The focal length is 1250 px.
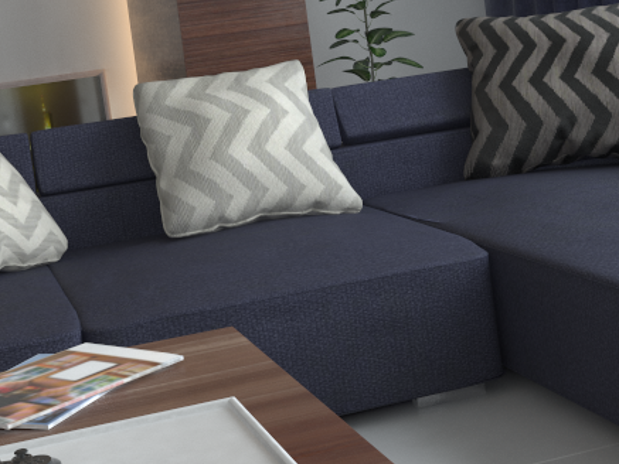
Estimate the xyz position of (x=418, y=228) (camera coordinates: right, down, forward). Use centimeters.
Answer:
(24, -1, 284)

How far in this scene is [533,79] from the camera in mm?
3329

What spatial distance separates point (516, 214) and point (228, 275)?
0.65 metres

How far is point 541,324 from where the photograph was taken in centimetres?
246

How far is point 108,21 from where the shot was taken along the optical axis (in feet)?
17.3

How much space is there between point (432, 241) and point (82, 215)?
0.98 meters

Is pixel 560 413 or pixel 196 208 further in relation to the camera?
pixel 196 208

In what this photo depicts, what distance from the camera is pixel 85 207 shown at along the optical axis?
3181 mm

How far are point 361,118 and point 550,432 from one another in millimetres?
1279

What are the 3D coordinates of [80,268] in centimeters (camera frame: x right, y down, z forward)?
(-53, 8, 289)

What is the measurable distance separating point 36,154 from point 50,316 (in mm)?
828

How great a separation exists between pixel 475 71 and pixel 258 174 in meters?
0.76

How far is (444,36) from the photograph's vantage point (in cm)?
560

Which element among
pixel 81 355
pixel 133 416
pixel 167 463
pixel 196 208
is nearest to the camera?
pixel 167 463

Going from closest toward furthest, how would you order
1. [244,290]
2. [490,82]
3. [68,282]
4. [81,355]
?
1. [81,355]
2. [244,290]
3. [68,282]
4. [490,82]

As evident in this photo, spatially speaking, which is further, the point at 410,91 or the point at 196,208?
the point at 410,91

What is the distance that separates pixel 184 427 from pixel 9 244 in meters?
1.45

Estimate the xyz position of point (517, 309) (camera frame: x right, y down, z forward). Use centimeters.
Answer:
(41, 15, 255)

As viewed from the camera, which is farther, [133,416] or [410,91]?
[410,91]

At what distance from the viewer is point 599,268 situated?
7.39 ft

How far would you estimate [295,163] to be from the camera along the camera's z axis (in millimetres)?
3073

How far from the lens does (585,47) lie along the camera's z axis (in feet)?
10.8

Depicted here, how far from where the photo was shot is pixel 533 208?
2750 mm
